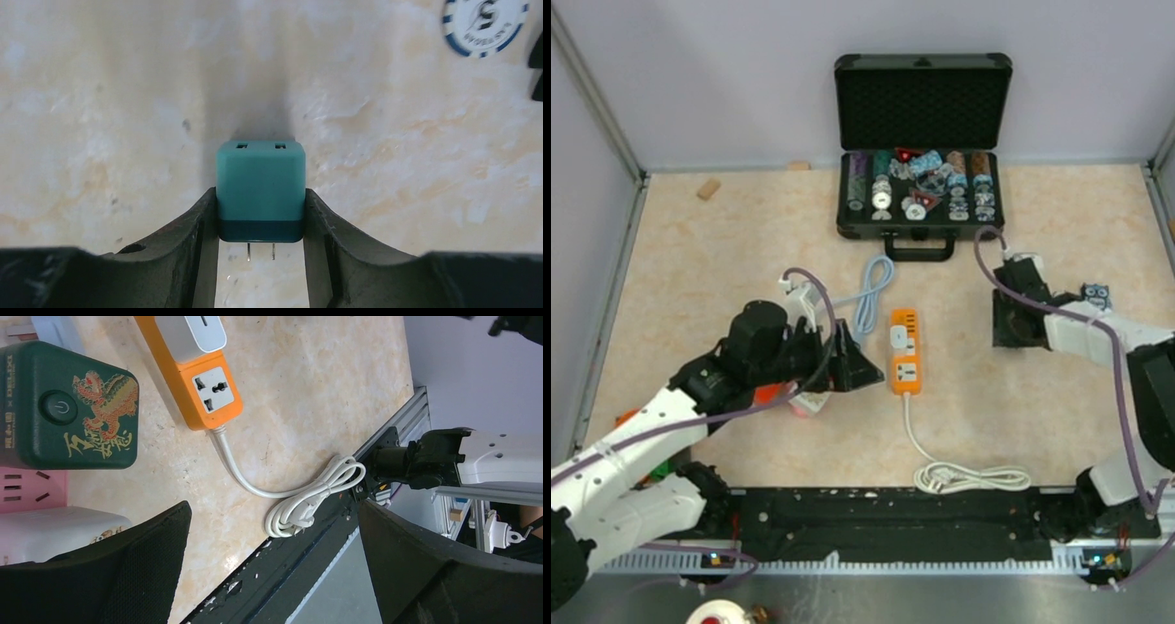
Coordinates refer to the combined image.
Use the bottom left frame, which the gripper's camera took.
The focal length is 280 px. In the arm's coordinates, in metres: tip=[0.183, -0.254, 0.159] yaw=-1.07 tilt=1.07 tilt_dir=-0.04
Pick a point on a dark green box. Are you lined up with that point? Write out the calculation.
Dark green box: at (68, 406)
Spot straight below the gripper: (165, 488)
Gap right in the image ~ -0.085 m
Gap up in the image ~ 0.048 m
Image right, in the arm's axes = (cos(yaw), sin(yaw)) = (cos(-1.07), sin(-1.07)) = (0.480, -0.877)
Image up, in the arm's axes = (-sin(yaw), cos(yaw)) = (0.877, 0.480)
Move = gap right * image right + gap up * image up = -0.085 * (0.480, -0.877) + 0.048 * (0.877, 0.480) = (0.001, 0.098) m
Target = tip + move = (0.183, -0.254) + (0.001, 0.098) = (0.184, -0.156) m
Length of the move = sqrt(0.001**2 + 0.098**2) = 0.098 m
Lined up (within 0.02 m)? 0.098 >= 0.02, so no
